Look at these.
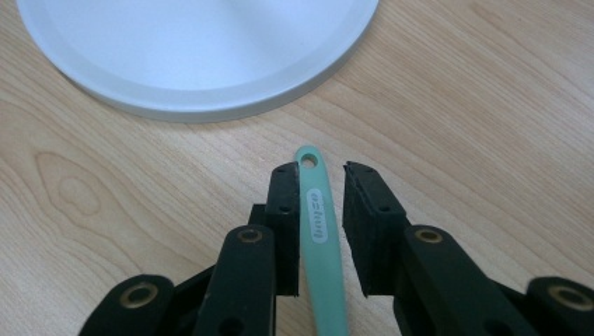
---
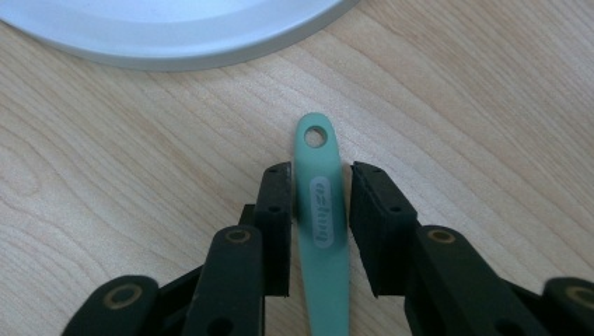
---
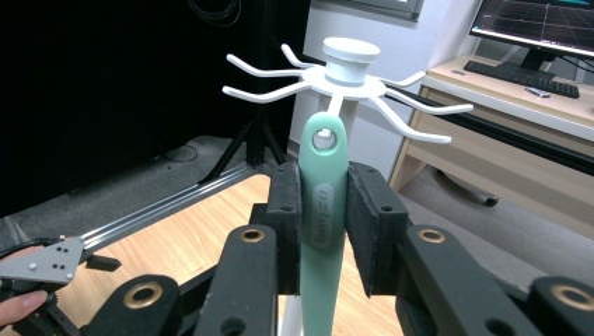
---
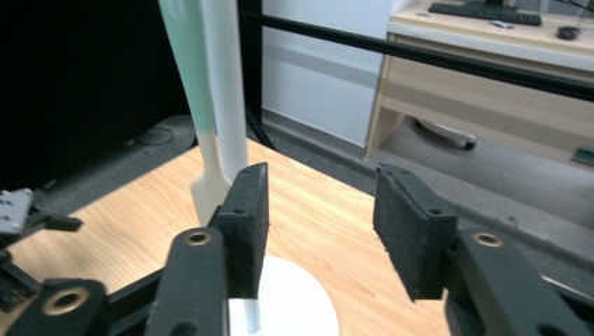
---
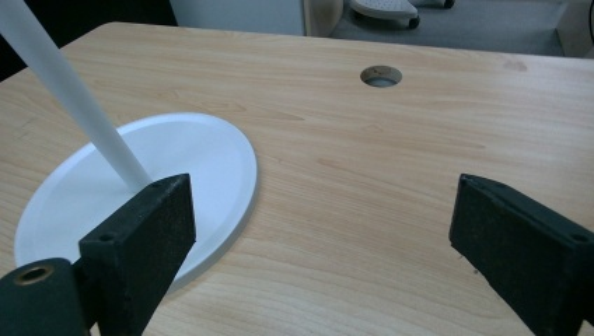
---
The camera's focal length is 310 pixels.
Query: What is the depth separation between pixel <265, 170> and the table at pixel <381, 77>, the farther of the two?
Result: approximately 9.0 cm
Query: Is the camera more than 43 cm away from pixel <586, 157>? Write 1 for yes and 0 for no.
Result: 0
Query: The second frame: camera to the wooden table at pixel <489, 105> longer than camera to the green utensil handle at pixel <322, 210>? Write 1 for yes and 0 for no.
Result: 1
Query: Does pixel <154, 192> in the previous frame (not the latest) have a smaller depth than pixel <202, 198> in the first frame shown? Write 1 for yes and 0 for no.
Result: 0
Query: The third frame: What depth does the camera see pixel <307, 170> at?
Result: approximately 10.3 cm
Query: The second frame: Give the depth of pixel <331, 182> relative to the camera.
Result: approximately 9.1 cm
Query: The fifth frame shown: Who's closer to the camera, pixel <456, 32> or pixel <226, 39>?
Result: pixel <226, 39>
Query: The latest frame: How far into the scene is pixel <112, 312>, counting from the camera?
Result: approximately 6.2 cm
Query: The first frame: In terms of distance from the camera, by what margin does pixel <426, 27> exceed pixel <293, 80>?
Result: approximately 2.3 cm
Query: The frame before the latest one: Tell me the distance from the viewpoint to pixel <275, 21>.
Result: approximately 126.1 cm
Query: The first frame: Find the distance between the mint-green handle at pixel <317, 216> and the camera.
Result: approximately 13.9 cm
